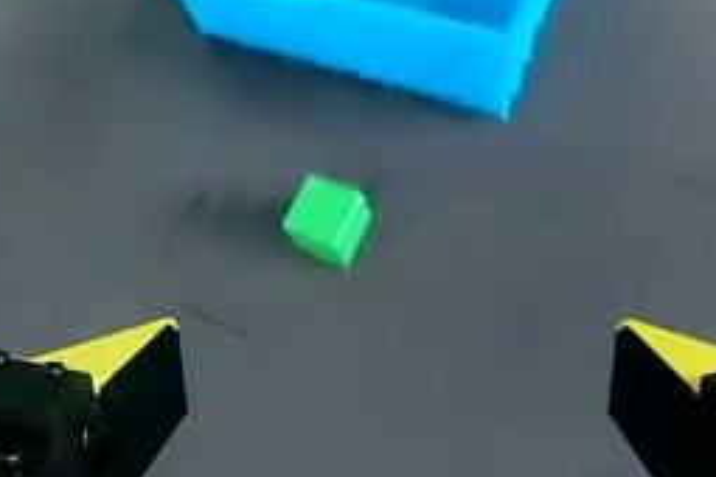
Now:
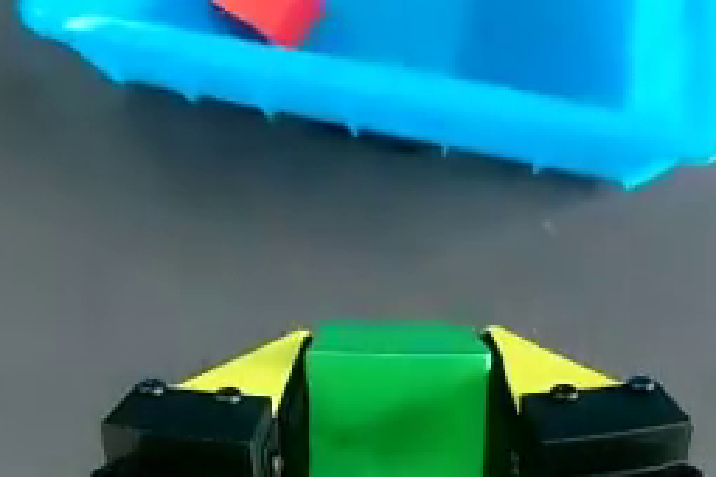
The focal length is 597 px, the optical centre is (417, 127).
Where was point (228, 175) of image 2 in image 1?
[259, 92]
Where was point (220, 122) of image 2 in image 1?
[262, 63]
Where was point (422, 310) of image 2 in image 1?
[354, 179]
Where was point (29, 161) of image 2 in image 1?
[137, 74]
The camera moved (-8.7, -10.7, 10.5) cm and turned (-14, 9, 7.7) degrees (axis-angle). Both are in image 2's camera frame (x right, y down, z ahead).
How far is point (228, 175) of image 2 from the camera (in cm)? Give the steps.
Match in image 1: (259, 92)
Lens distortion: too large to triangulate
Depth by eye ≈ 22.3 cm
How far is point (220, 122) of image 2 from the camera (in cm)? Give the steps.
Match in image 1: (262, 63)
Lens distortion: too large to triangulate
Depth by eye ≈ 22.8 cm
